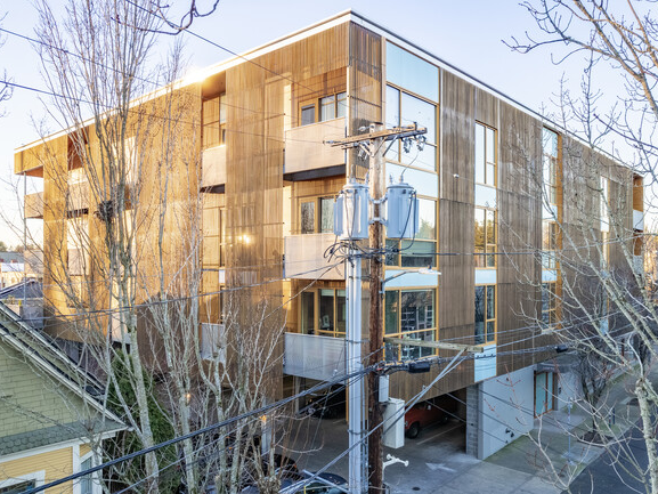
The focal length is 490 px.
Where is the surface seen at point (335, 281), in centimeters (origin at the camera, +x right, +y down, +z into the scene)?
(21, 102, 1471)

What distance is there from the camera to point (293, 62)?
541 inches

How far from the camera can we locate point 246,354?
9643 mm

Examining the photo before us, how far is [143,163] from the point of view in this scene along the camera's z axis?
26.8 ft

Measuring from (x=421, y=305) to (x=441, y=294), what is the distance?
0.95 metres

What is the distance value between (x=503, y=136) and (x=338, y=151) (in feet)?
27.2

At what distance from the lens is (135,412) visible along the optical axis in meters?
10.3

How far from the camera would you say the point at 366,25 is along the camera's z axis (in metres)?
12.9

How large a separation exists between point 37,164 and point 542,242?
77.7 feet

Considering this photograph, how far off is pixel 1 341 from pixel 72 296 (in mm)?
2377

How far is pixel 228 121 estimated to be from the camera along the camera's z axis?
15.4 m

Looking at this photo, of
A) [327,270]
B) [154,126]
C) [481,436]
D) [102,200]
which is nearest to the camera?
[102,200]

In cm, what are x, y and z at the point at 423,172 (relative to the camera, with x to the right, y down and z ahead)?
(276, -216, 1435)

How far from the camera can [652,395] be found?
475 cm

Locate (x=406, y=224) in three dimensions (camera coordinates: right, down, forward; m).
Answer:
(1.28, -0.38, 8.13)

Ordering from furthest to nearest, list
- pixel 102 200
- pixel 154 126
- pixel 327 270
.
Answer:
pixel 327 270, pixel 154 126, pixel 102 200

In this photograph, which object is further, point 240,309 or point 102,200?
point 240,309

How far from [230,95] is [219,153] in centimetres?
184

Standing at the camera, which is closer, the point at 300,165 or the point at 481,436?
the point at 300,165

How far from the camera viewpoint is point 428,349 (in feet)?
46.9

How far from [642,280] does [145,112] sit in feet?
25.7

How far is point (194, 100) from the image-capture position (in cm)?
1506

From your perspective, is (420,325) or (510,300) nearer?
(420,325)
